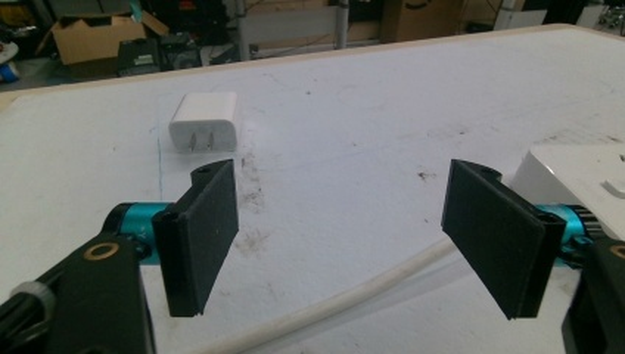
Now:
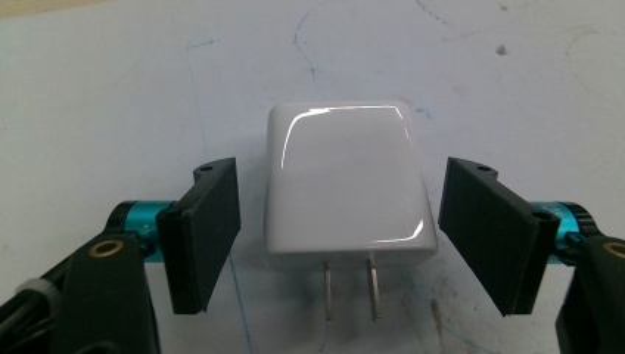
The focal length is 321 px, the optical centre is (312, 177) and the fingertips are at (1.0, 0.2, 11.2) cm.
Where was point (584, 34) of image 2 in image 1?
[348, 87]
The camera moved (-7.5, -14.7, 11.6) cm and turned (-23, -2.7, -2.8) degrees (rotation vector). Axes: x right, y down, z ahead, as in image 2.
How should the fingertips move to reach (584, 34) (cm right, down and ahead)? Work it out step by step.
In image 1: (348, 87)
Lens distortion: small
Without the rotation = (348, 87) rotated by (23, 2.7, 2.8) degrees = (383, -78)
Disparity in x = 383 - 584 = -201 px
Pixels from centre = 383 - 312 = 71 px
Depth = (focal length · move right - pixels from centre · move ahead) / disparity = (321 · (-7.5) - 71 · 11.6) / (-201) = (-2407.5 - 823.6) / (-201) = -3231.1 / (-201) = 16.1 cm
Right of the camera = (x - centre x) · depth / focal length = (584 - 312) · 16.1 / 321 = 13.6 cm
Down from the camera = (y - centre y) · depth / focal length = (34 - 177) · 16.1 / 321 = -7.2 cm
Offset = (right, down, depth) - fingertips = (13.6, -7.2, 16.1) - (1.0, 0.2, 11.2) = (12.6, -7.4, 4.9) cm
Would closing now pinch that exact spot? no
